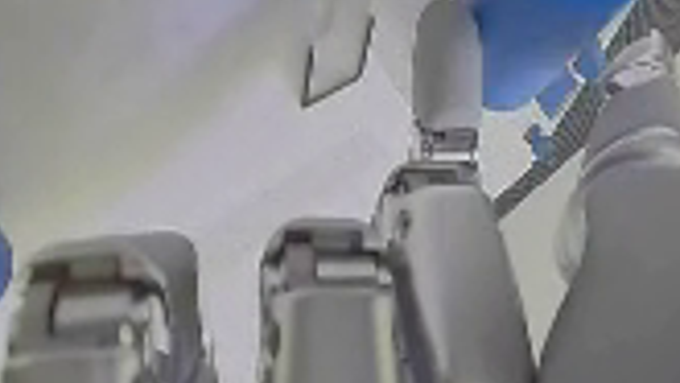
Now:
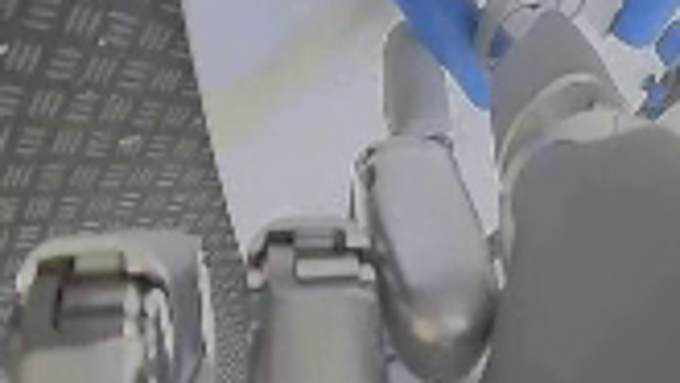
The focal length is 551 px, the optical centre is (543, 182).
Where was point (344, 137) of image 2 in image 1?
hidden
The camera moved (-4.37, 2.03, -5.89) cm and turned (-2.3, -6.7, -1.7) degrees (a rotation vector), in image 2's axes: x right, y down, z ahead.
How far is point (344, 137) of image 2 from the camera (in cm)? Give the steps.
In image 1: hidden, so can't triangulate
Estimated depth ≈ 17.3 cm
